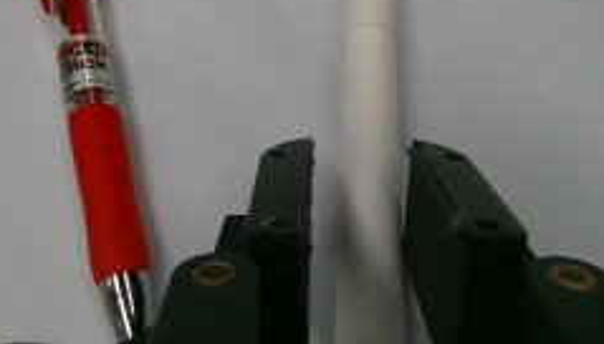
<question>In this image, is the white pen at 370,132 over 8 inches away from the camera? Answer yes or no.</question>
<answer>no</answer>
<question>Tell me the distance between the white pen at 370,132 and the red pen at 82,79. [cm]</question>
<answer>My estimate is 6.9 centimetres.</answer>
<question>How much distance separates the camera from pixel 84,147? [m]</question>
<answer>It's roughly 0.118 metres from the lens.</answer>
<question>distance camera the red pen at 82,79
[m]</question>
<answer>Estimated at 0.123 metres.</answer>
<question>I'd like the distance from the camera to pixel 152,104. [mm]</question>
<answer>Estimated at 131 millimetres.</answer>
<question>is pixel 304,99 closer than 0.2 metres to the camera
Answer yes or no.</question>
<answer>yes</answer>
